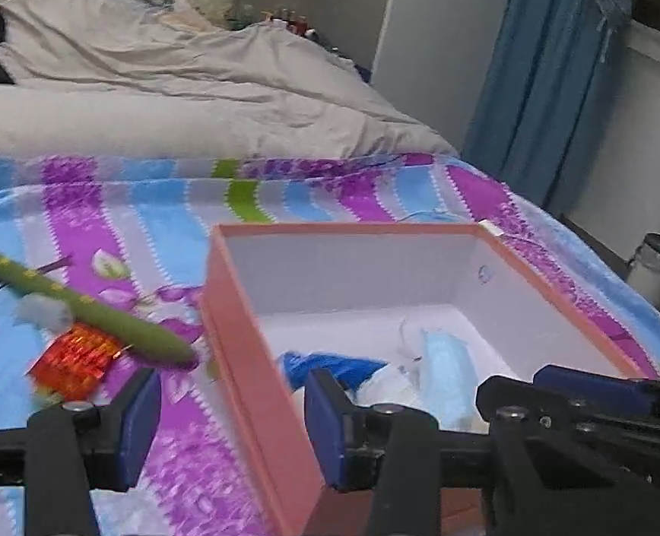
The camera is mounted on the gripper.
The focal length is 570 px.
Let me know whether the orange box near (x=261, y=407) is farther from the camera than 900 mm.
Nope.
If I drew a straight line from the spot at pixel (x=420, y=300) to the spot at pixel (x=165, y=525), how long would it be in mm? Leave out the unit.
433
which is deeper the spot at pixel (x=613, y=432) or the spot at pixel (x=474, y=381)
spot at pixel (x=474, y=381)
